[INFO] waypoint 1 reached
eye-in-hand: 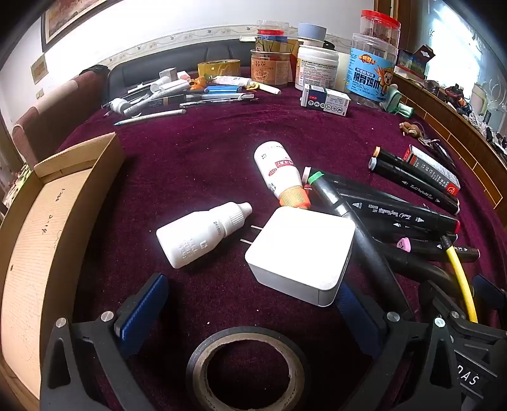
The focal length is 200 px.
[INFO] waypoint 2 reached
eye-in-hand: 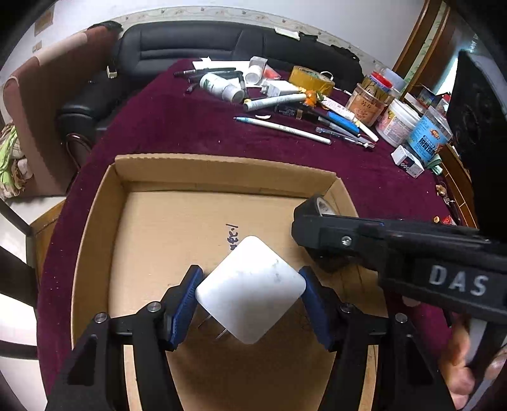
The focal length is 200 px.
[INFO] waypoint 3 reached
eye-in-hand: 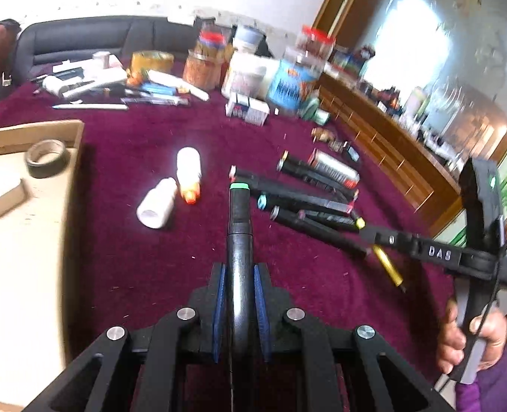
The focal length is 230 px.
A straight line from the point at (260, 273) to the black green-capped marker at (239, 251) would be 0.8 inches long.
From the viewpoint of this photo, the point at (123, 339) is 2.3 inches away.
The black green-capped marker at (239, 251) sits 4.8 inches from the camera.
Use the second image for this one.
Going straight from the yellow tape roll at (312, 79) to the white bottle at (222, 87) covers 8.9 inches.
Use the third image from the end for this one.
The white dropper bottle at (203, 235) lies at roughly 4.2 inches from the camera.
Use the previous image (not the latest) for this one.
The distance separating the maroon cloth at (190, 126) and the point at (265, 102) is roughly 4.8 inches.
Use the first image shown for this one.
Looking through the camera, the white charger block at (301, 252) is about 3.5 inches away.
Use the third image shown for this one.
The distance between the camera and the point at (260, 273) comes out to 4.2 inches.
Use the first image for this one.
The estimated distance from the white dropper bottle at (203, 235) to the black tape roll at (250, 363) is 3.0 inches.
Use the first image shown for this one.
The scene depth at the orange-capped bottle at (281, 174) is 5.5 inches.
